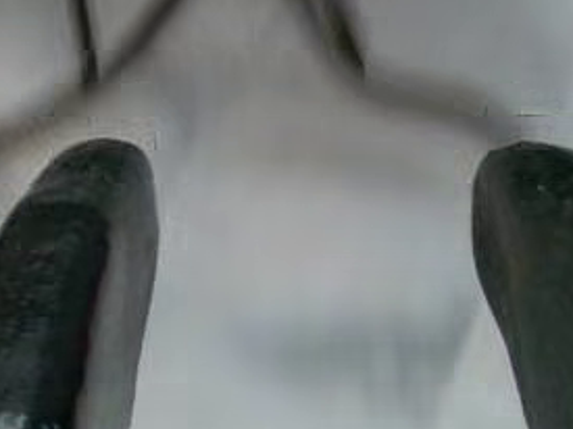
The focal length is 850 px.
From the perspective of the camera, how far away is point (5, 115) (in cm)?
86.6

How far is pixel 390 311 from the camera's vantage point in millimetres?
825

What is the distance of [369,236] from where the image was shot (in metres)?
0.856

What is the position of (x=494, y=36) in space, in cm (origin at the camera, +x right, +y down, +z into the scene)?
(23.7, -20.6, 99.0)

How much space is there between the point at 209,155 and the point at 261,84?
0.110 m

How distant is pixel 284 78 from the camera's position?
3.047 ft

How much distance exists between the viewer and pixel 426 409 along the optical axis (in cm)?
78.3

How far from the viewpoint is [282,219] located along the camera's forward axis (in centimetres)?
85.1

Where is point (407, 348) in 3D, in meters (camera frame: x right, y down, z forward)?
(0.112, 0.127, 0.810)

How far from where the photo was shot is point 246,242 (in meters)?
0.835

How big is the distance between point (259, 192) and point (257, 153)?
0.154 feet

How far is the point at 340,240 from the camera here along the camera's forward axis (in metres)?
0.850

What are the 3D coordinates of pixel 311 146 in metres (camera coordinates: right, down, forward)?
(0.024, -0.072, 0.892)

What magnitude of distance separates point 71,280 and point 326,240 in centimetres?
78.7

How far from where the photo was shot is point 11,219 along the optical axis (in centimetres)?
7.1
